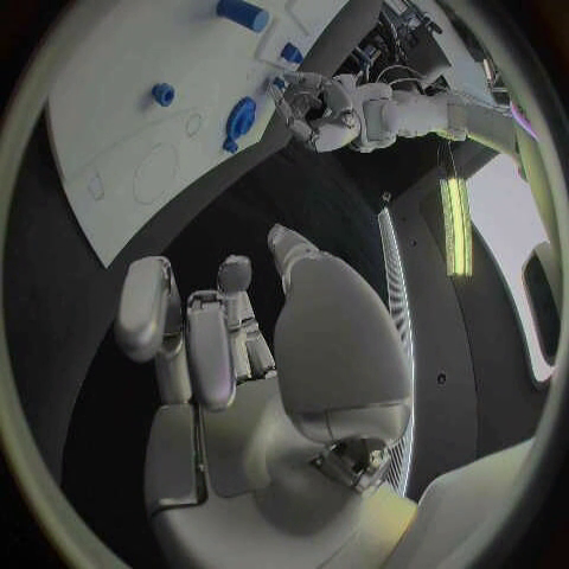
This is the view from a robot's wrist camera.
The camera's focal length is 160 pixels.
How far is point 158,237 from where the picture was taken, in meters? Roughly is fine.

0.23

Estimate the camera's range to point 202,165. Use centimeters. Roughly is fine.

21

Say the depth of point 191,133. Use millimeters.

142

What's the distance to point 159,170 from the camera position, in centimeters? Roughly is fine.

13

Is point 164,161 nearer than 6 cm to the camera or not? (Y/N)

N.

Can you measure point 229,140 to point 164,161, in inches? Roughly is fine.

5

